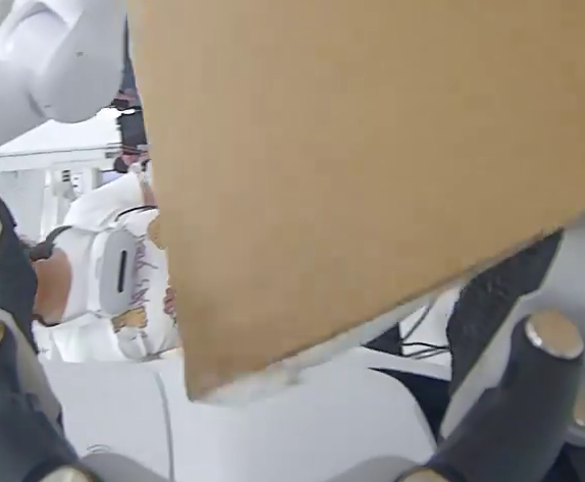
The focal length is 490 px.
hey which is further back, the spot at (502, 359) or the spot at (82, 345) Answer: the spot at (82, 345)
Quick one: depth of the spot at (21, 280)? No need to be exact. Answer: 4 inches
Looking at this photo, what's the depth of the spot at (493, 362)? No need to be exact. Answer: 3 inches
